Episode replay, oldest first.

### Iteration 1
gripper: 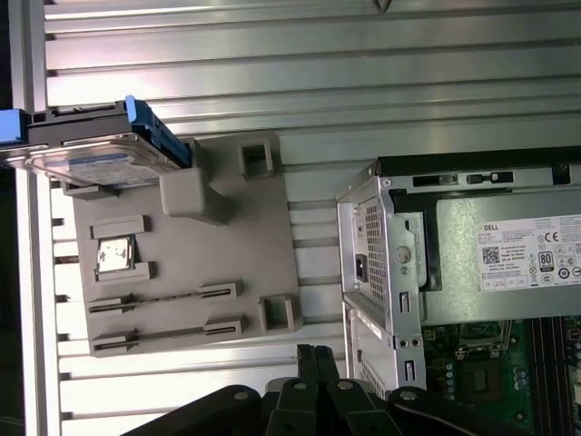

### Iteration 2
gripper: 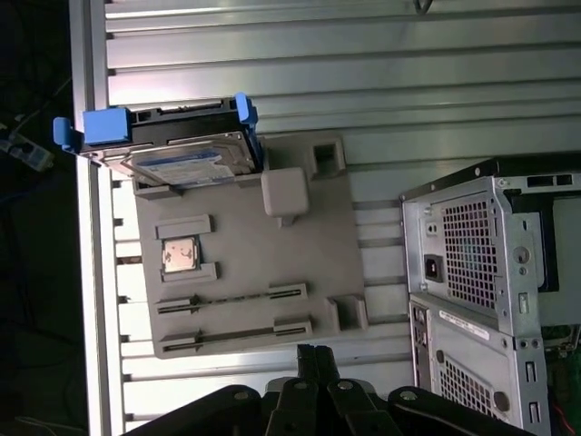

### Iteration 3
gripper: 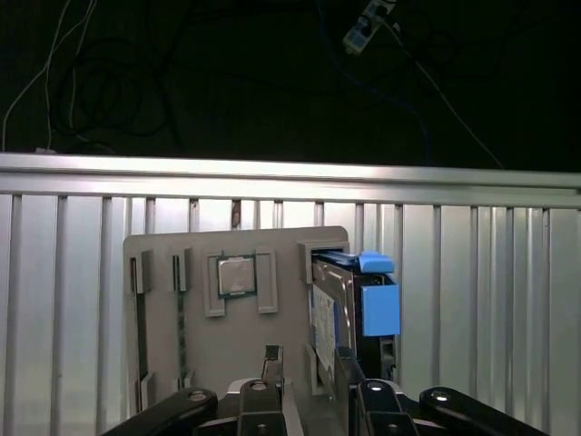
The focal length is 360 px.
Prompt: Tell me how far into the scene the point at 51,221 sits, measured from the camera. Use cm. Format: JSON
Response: {"answer_cm": 32.7}

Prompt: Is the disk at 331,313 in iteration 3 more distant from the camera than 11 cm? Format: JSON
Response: {"answer": true}

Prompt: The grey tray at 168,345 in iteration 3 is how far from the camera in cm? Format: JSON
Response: {"answer_cm": 32.5}

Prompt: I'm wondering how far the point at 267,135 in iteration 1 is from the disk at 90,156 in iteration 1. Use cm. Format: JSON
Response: {"answer_cm": 17.8}

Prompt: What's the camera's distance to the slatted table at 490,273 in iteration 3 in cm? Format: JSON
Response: {"answer_cm": 36.5}

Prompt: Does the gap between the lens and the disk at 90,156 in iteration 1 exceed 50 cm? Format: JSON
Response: {"answer": false}

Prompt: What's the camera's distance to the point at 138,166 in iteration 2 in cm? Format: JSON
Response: {"answer_cm": 25.8}

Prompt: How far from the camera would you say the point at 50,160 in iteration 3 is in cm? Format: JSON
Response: {"answer_cm": 32.9}

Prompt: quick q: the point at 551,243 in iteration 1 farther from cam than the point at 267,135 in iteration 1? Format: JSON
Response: {"answer": false}

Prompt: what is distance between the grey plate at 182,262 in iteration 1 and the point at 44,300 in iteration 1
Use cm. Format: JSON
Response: {"answer_cm": 15.0}

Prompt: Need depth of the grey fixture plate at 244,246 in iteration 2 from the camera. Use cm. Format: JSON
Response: {"answer_cm": 36.3}

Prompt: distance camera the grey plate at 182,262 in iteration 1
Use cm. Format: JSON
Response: {"answer_cm": 36.4}

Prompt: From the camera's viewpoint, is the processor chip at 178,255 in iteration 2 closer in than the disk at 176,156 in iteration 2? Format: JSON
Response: {"answer": false}

